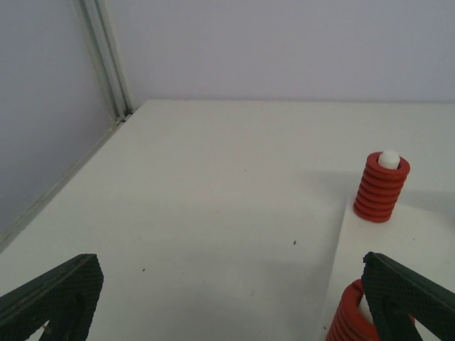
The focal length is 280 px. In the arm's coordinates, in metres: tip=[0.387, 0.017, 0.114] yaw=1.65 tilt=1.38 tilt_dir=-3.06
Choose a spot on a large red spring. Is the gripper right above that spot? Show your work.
Large red spring: pixel (381, 184)
Where the gripper would land: below the picture
Offset right in the picture: about 0.113 m
Offset up in the picture: about 0.104 m
Picture right, in the arm's axes = (cos(yaw), sin(yaw)) = (cos(1.65), sin(1.65)) = (-0.079, 0.997)
Picture up, in the arm's axes = (-sin(yaw), cos(yaw)) = (-0.997, -0.079)
Move = offset right * picture right + offset up * picture up = 0.113 * (-0.079, 0.997) + 0.104 * (-0.997, -0.079) = (-0.113, 0.104) m
Target = tip + move = (0.387, 0.017) + (-0.113, 0.104) = (0.274, 0.121) m
Length of the move = sqrt((-0.113)^2 + 0.104^2) = 0.154 m
Lined up (within 0.02 m)? 0.154 >= 0.02, so no
